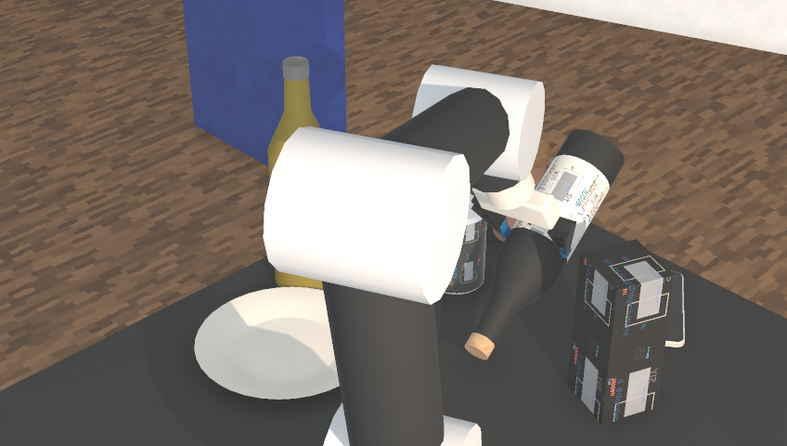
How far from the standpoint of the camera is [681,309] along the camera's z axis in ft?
5.067

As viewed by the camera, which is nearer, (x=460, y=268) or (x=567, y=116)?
(x=460, y=268)

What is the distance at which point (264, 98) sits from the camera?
129.97 inches

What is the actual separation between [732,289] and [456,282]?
5.084 feet

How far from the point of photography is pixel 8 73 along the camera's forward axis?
3.894 m

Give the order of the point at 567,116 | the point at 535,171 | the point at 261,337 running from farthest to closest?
the point at 567,116, the point at 535,171, the point at 261,337

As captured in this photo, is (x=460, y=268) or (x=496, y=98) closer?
(x=496, y=98)

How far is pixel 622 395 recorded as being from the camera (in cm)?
136.8

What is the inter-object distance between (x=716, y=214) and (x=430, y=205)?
253.4cm

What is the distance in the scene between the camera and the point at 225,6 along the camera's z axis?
3.269m

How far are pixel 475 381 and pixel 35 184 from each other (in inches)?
85.78

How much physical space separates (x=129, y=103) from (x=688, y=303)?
2483 millimetres

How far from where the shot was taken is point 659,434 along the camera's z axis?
1369mm

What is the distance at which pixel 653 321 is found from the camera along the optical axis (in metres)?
1.329

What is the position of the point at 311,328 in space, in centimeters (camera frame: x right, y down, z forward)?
(-9.9, 12.6, 151.9)

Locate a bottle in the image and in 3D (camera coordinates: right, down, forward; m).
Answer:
(532, 244), at (0.160, 0.025, 1.457)

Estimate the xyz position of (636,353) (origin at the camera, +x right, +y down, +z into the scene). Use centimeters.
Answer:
(25.7, 13.8, 134.3)

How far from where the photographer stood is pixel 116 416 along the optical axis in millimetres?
1392
